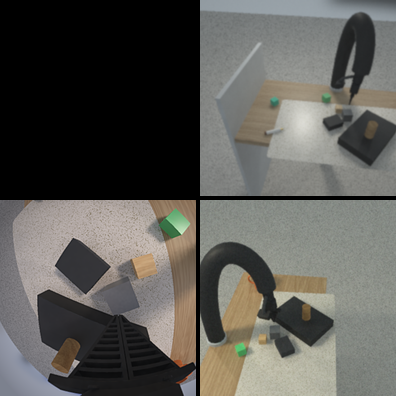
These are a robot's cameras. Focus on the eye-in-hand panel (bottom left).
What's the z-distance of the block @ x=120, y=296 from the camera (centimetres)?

approximately 14.7cm

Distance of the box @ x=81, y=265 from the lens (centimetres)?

approximately 15.7cm

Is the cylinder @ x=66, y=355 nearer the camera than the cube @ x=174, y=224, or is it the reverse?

the cube

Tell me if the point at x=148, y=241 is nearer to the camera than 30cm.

yes

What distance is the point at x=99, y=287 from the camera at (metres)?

approximately 0.198m

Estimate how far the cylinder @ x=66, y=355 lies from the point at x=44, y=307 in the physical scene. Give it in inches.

approximately 4.3in

